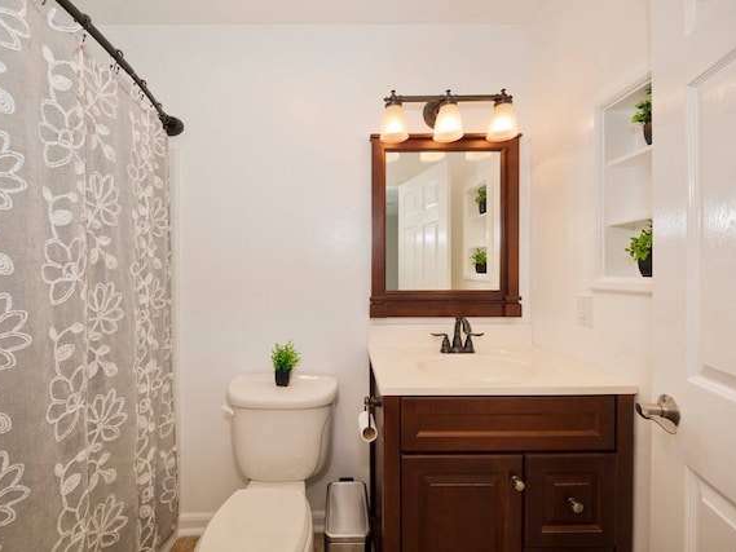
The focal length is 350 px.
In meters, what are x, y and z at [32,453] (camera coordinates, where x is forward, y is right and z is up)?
(0.77, -0.76, -0.40)

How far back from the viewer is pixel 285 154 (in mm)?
1558

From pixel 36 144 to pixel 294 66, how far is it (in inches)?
43.2

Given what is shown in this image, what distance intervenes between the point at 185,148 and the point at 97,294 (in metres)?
0.82

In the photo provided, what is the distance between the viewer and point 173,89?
1533 millimetres

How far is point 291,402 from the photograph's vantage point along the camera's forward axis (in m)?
1.35

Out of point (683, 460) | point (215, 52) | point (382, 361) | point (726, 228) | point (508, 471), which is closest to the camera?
point (726, 228)

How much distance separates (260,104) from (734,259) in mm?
1624

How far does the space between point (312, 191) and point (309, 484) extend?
1328 mm

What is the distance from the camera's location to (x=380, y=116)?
1.57 meters

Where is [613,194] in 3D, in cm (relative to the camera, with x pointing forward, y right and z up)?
(114, 78, 26)

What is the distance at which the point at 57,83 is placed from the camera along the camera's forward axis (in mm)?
832

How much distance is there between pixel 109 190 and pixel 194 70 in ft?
2.69

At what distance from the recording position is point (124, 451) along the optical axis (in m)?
1.10

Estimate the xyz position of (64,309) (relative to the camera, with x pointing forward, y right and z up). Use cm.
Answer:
(85, -76, -8)

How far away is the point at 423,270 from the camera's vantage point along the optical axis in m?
1.56

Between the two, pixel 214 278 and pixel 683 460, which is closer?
pixel 683 460

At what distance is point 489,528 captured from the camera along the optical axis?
0.97 metres

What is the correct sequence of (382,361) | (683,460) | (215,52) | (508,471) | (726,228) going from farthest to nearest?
1. (215,52)
2. (382,361)
3. (508,471)
4. (683,460)
5. (726,228)

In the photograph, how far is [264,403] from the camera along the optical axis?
135 cm

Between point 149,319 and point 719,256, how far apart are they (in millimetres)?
1551

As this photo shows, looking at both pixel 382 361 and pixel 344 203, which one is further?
pixel 344 203

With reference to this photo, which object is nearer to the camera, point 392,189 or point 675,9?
point 675,9
